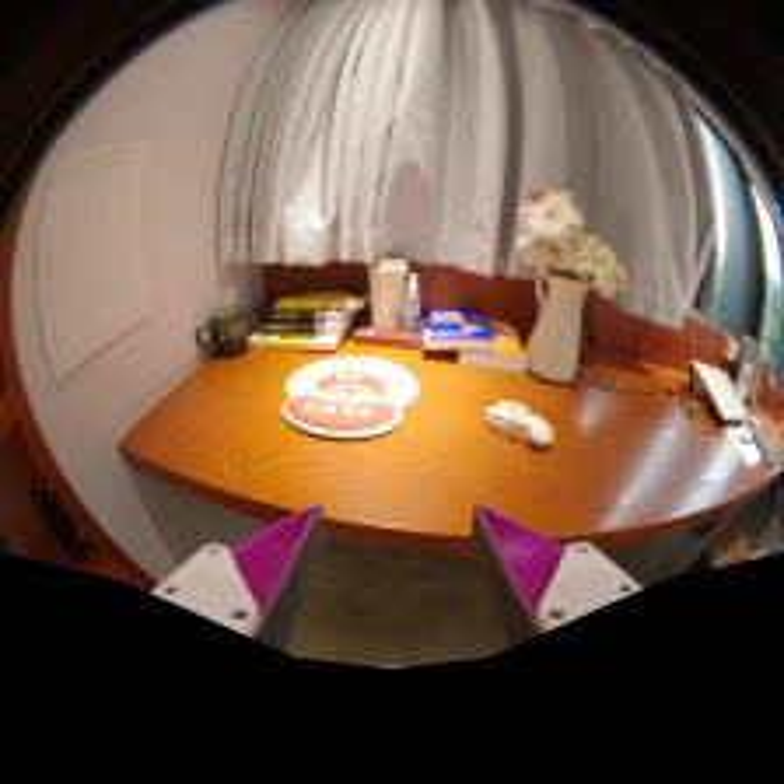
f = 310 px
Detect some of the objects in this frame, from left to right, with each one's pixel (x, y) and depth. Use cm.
1. black mug: [229, 327], 57.5 cm
2. book: [264, 341], 64.9 cm
3. book: [309, 299], 68.4 cm
4. book: [313, 327], 65.5 cm
5. red and white placemat: [334, 397], 48.8 cm
6. book: [365, 334], 68.0 cm
7. beige cup: [386, 274], 62.3 cm
8. clear spray bottle: [411, 309], 64.6 cm
9. book: [446, 327], 66.0 cm
10. book: [509, 351], 60.2 cm
11. white computer mouse: [537, 432], 39.8 cm
12. white flower: [551, 229], 40.2 cm
13. white vase: [554, 337], 54.9 cm
14. white flower: [596, 264], 40.8 cm

